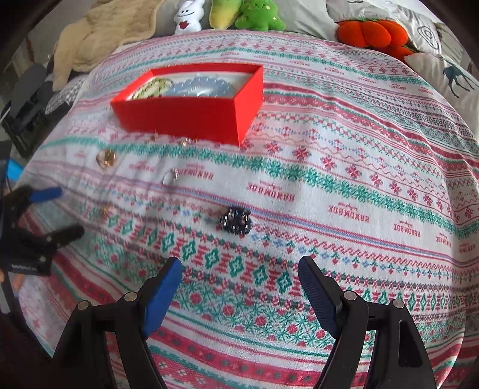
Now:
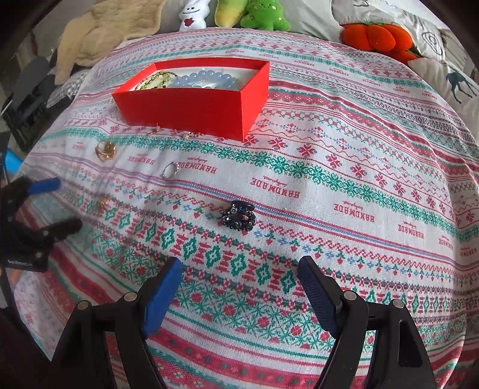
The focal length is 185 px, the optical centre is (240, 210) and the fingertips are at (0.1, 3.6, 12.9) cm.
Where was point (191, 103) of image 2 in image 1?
[187, 111]
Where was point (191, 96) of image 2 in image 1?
[186, 104]
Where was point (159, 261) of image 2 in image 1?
[159, 263]
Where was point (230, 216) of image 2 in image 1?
[227, 221]
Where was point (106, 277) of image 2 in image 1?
[111, 281]
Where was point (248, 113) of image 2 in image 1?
[243, 118]
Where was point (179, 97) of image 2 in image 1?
[175, 105]
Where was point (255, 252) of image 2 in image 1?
[252, 254]
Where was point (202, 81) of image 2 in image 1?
[198, 87]
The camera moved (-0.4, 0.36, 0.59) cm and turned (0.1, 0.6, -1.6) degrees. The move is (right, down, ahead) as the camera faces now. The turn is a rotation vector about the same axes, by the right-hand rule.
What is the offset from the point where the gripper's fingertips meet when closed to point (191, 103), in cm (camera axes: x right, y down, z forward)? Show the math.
Same point in image 1: (187, 111)
Lens distortion: too large to triangulate
Depth ≈ 14.7 cm
Right of the camera ≈ -4.5 cm
Down from the camera ≈ -10.0 cm
From the fingertips = (right, down, depth) − fingertips = (-4.5, -10.0, 14.7) − (0.1, 3.6, 12.9) = (-4.6, -13.6, 1.8) cm
Between the fingers? no
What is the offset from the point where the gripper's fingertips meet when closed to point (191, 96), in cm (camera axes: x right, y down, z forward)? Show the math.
Same point in image 1: (186, 104)
Lens distortion: too large to triangulate
Depth ≈ 14.0 cm
Right of the camera ≈ -4.4 cm
Down from the camera ≈ -10.3 cm
From the fingertips = (right, down, depth) − fingertips = (-4.4, -10.3, 14.0) − (0.1, 3.6, 12.9) = (-4.5, -13.9, 1.1) cm
Between the fingers? no
